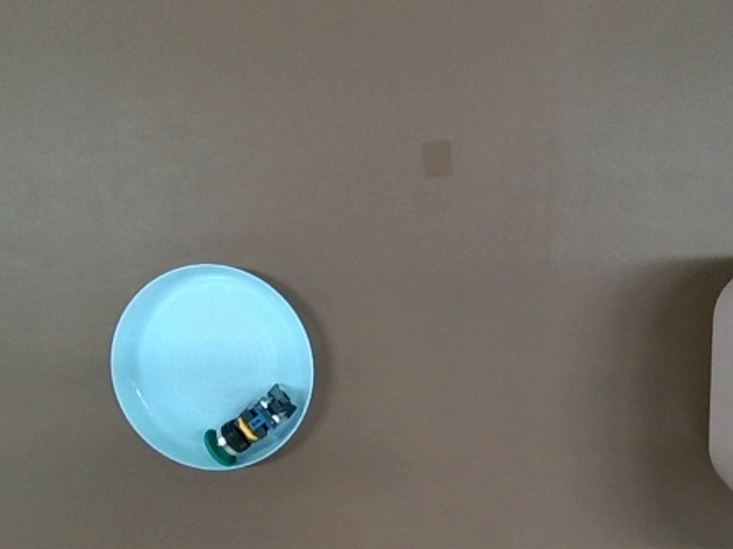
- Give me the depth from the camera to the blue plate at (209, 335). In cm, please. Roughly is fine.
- roughly 57 centimetres
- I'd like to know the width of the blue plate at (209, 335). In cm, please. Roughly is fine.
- roughly 18 centimetres
